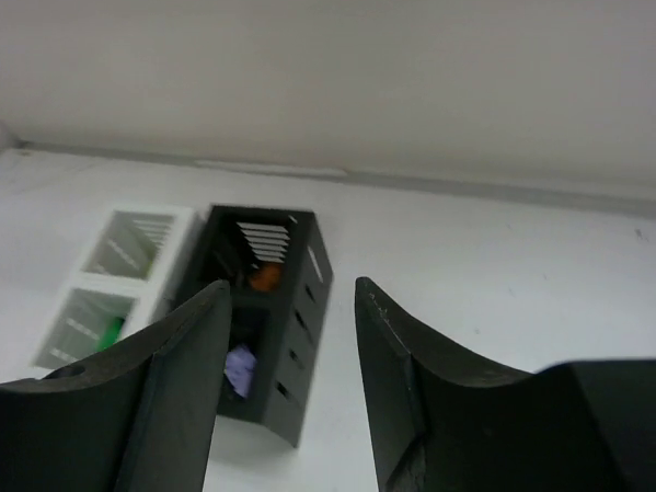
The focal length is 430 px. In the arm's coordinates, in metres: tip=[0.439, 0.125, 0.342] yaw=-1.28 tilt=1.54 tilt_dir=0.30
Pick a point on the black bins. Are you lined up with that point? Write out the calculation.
Black bins: at (311, 285)
Spot straight below the gripper: (368, 459)
Error right in the image ≈ -0.035 m
Error up in the image ≈ 0.137 m
Image right, in the arm's axes = (cos(yaw), sin(yaw)) = (cos(-1.28), sin(-1.28)) = (0.287, -0.958)
Image up, in the arm's axes = (-sin(yaw), cos(yaw)) = (0.958, 0.287)
Move = error right × image right + error up × image up = -0.035 × (0.287, -0.958) + 0.137 × (0.958, 0.287) = (0.121, 0.073) m
Target = tip + move = (0.439, 0.125) + (0.121, 0.073) = (0.560, 0.198) m
Length of the move = √(0.121² + 0.073²) = 0.141 m
Lined up (within 0.02 m)? 0.141 ≥ 0.02, so no
